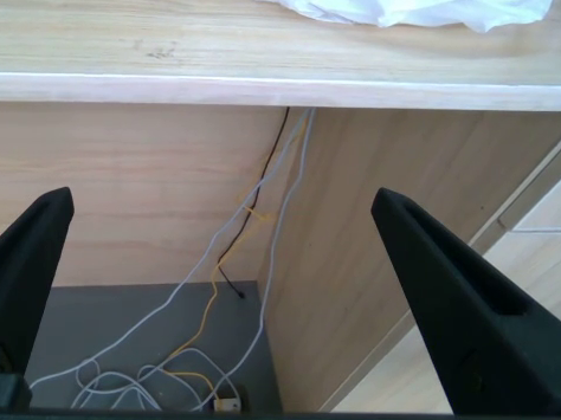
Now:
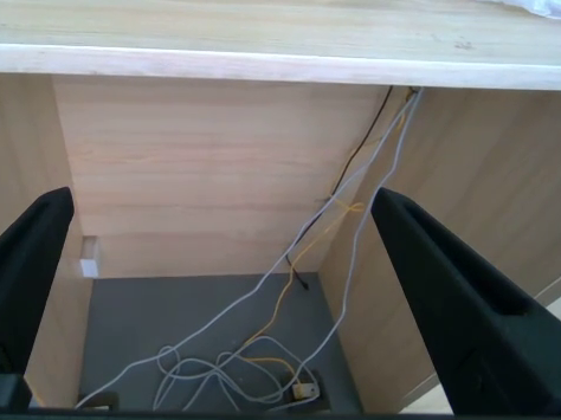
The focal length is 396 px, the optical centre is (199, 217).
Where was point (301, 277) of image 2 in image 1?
[235, 286]
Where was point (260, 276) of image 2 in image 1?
[196, 285]
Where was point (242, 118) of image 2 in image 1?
[139, 124]
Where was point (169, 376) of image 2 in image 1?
[86, 391]
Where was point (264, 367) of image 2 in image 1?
[186, 381]
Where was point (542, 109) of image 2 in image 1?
[404, 116]
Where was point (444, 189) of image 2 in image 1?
[338, 200]
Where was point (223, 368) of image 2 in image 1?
[142, 382]
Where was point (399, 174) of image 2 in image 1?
[305, 182]
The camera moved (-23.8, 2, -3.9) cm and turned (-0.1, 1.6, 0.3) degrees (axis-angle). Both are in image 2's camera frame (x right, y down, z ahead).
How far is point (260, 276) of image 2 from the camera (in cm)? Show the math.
Match in image 1: (196, 285)
Lens distortion: small
With the camera's turn undone = (196, 285) rotated by (0.1, -1.6, -0.3) degrees = (185, 284)
Disparity in x = 185 − 260 = -75 px
Pixels from centre = 185 − 199 = -14 px
Depth = (focal length × move right − pixels from centre × move ahead) ÷ disparity = (396 × (-23.8) − (-14) × (-3.9)) ÷ (-75) = (-9424.8 − 54.6) ÷ (-75) = -9479.4 ÷ (-75) = 126.4 cm
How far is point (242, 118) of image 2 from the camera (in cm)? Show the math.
Match in image 1: (139, 124)
Lens distortion: small
With the camera's turn undone = (139, 124) rotated by (0.1, -1.6, -0.3) degrees = (127, 123)
Disparity in x = 127 − 242 = -115 px
Pixels from centre = 127 − 199 = -72 px
Depth = (focal length × move right − pixels from centre × move ahead) ÷ disparity = (396 × (-23.8) − (-72) × (-3.9)) ÷ (-115) = (-9424.8 − 280.8) ÷ (-115) = -9705.6 ÷ (-115) = 84.4 cm
